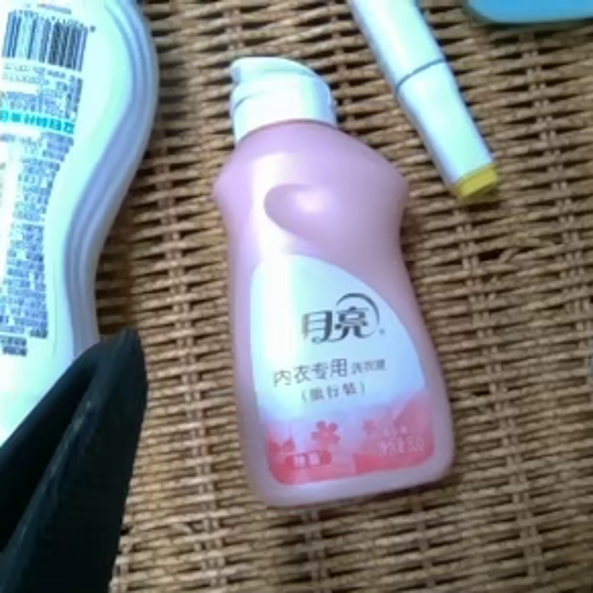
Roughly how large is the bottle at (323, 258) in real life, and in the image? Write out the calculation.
True size ≈ 12.0 cm
Endpoints: (297, 64), (355, 496)
Size in the image = √((355 - 297)² + (496 - 64)²) = 436 px
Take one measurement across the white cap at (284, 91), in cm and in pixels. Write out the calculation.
True size ≈ 2.7 cm
Endpoints: (231, 101), (325, 85)
Size in the image = √((325 - 231)² + (101 - 85)²) = 95 px
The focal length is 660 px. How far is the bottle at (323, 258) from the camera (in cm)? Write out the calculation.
Distance from the camera = focal length × true size / size in the image = 660 × 12.0 / 436 = 18.2 cm
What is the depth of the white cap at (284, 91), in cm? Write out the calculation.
Distance from the camera = focal length × true size / size in the image = 660 × 2.7 / 95 = 18.8 cm
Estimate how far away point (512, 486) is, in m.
0.191
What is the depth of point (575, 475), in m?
0.192
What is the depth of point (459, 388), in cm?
19.3
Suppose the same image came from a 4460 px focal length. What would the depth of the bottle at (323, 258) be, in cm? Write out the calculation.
Distance from the camera = focal length × true size / size in the image = 4460 × 12.0 / 436 = 122.8 cm
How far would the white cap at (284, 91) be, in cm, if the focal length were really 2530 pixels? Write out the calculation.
Distance from the camera = focal length × true size / size in the image = 2530 × 2.7 / 95 = 71.9 cm
